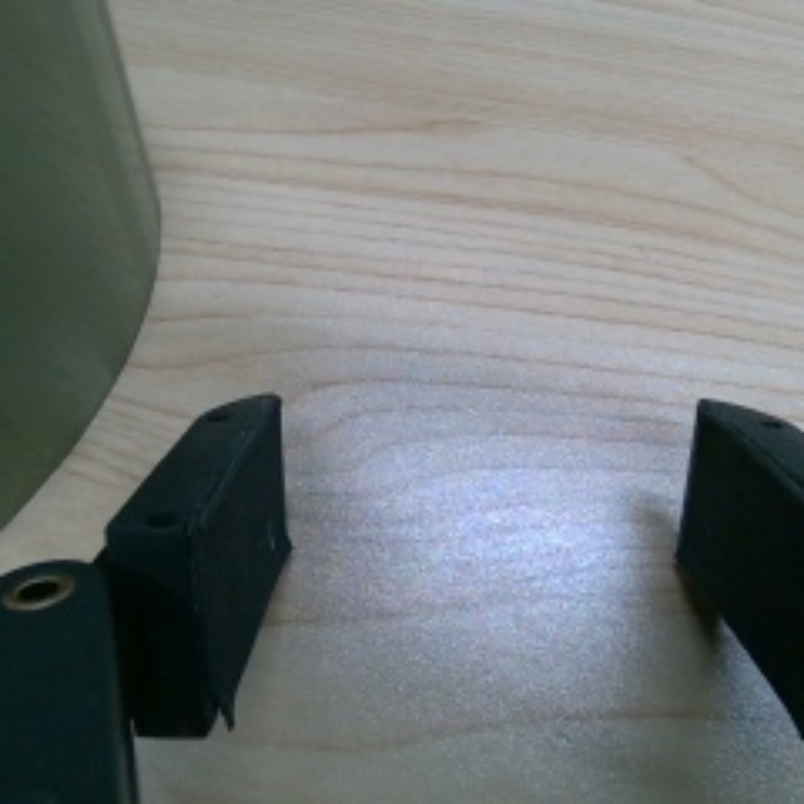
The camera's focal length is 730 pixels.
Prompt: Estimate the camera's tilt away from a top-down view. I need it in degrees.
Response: 29 deg

